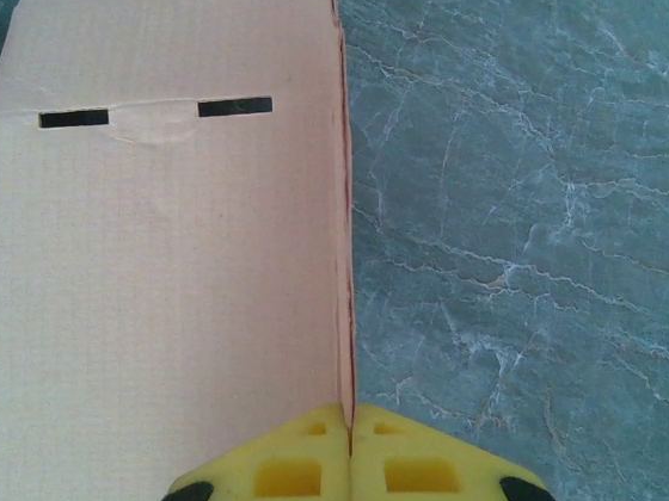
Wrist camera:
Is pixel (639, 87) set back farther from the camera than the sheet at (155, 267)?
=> yes
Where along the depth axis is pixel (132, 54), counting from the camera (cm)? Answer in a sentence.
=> The distance between the lens and pixel (132, 54) is 13.7 centimeters.
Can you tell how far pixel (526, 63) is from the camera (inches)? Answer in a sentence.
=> The camera sees pixel (526, 63) at a depth of 7.4 inches.
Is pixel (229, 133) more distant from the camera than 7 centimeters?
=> yes
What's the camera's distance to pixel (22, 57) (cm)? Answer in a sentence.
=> Relative to the camera, pixel (22, 57) sits at a depth of 13.7 centimeters.
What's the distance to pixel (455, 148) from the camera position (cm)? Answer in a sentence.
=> In camera coordinates, pixel (455, 148) has a depth of 17.5 centimeters.
